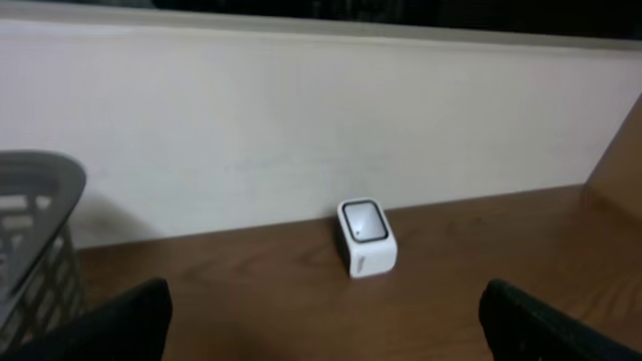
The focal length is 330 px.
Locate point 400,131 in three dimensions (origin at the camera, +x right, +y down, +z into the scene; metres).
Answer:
(0.149, -0.096, 0.628)

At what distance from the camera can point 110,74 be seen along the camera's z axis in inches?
16.79

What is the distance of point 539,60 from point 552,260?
16.06 inches

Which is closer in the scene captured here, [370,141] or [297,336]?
[297,336]

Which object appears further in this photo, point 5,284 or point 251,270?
point 251,270

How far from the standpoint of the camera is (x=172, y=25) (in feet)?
1.381

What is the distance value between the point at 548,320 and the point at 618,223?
1.024m

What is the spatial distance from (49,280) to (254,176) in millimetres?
338

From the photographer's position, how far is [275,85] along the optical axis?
501mm

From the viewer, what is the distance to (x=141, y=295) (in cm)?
8.2

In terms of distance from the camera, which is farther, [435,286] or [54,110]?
[435,286]

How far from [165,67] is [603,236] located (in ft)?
3.212

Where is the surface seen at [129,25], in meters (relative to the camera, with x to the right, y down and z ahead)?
(-0.242, -0.195, 0.403)

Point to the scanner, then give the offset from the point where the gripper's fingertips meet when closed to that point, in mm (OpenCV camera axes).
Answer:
(365,238), offset (75, 65, 476)

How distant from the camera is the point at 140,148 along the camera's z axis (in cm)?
49.3

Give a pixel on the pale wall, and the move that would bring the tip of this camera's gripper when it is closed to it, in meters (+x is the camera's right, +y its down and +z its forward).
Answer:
(300,119), offset (-0.037, -0.137, 0.452)

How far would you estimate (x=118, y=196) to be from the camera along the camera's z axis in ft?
1.721

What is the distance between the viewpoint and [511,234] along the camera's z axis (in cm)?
73.2

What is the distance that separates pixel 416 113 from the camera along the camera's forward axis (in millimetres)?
615
